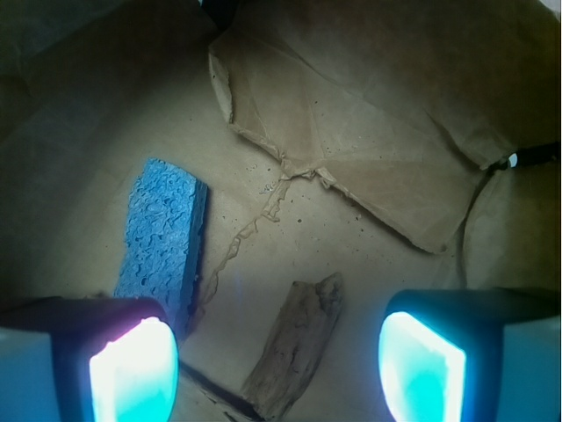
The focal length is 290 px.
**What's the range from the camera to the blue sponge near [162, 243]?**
4.6 inches

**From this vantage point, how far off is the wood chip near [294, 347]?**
4.9 inches

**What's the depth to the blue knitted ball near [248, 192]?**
can't see any blue knitted ball

